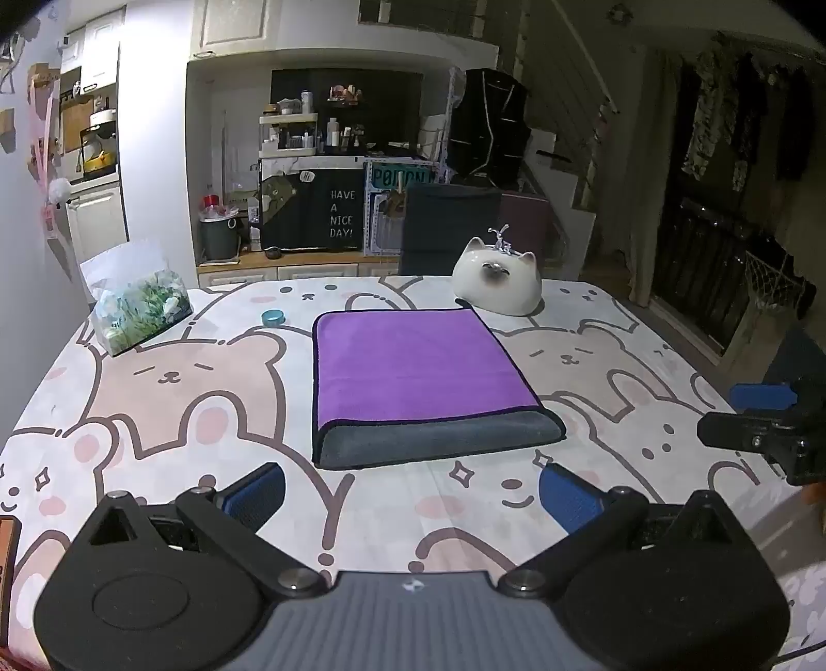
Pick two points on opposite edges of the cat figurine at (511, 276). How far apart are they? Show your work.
Physical span ~ 16.9 cm
Edge pixels: (463, 251), (541, 292)
Span in pixels = sqrt((541 - 463)**2 + (292 - 251)**2) = 88 px
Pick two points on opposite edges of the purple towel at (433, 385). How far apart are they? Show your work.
Physical span ~ 29.4 cm
Edge pixels: (315, 391), (525, 381)
Span in pixels = sqrt((525 - 315)**2 + (391 - 381)**2) = 210 px
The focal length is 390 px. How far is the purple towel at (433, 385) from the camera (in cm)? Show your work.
Distance from the camera = focal length * physical span / span in pixels = 390 * 29.4 / 210 = 54.6 cm
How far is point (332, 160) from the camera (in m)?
1.91
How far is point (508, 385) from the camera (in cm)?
53.3
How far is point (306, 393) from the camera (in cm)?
48.4
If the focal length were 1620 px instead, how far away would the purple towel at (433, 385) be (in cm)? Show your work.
Distance from the camera = focal length * physical span / span in pixels = 1620 * 29.4 / 210 = 226.8 cm
